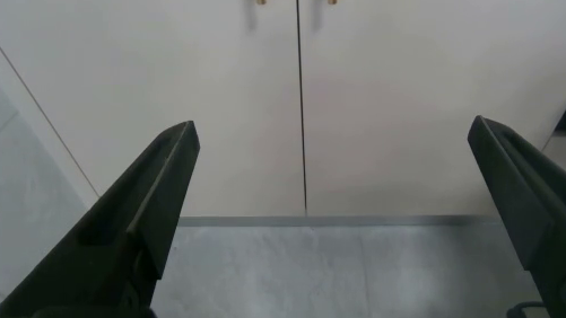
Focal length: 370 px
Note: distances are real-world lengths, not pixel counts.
The spot at (7, 124) lies at a distance from the spot at (235, 76) of about 34.8 cm.
The distance from the camera to the spot at (25, 72) comes out to 48.8 cm.
The range from the camera to the spot at (244, 84) is 47.8 cm.
Measured from the camera, the closer of the cabinet doors at (308, 76) and the spot at (7, 124) is the cabinet doors at (308, 76).
Depth comparison of the spot at (235, 76) and the spot at (437, 289): the farther is the spot at (437, 289).
Seen from the camera, the spot at (446, 137) lies at a depth of 53.4 cm.
